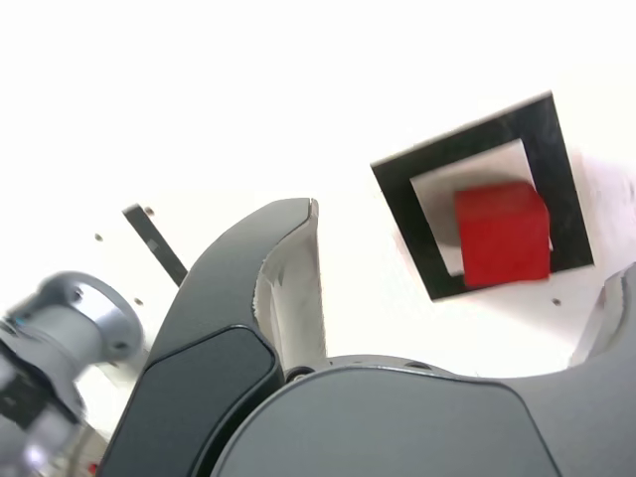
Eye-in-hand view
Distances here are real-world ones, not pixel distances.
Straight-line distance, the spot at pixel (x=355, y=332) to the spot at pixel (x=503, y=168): 158 mm.
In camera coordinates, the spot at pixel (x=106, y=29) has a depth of 230 mm.
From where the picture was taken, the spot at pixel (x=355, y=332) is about 297 mm away.
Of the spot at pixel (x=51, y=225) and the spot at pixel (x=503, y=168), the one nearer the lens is the spot at pixel (x=503, y=168).
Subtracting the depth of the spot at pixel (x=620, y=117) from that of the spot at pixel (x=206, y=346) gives -114 mm.
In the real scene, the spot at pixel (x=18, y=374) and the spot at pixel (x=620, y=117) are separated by 417 mm, point to point.
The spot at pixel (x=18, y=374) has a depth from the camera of 288 mm.
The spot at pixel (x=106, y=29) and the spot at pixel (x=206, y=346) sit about 239 mm from each other.
